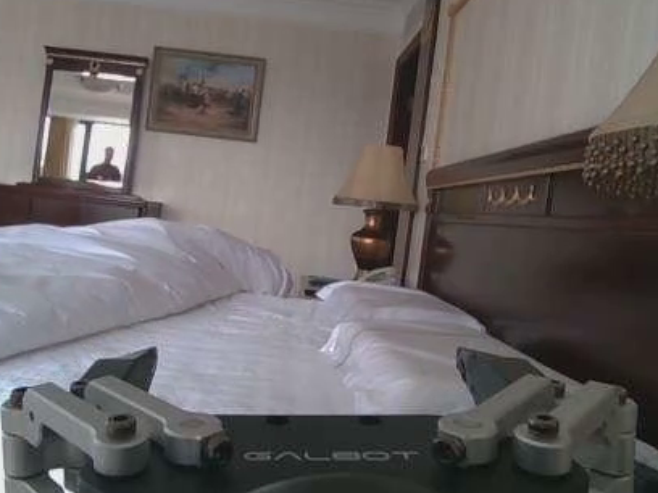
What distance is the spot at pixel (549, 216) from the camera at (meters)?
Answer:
1.578 meters.
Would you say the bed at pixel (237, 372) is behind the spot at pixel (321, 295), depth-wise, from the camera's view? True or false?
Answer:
False.
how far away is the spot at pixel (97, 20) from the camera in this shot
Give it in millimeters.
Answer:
4306 millimeters.
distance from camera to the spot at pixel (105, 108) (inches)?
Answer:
169.5 inches.
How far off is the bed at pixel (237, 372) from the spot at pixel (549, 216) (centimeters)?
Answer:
83.6 centimeters.
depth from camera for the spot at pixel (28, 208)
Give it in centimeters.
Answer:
388.1 centimeters.
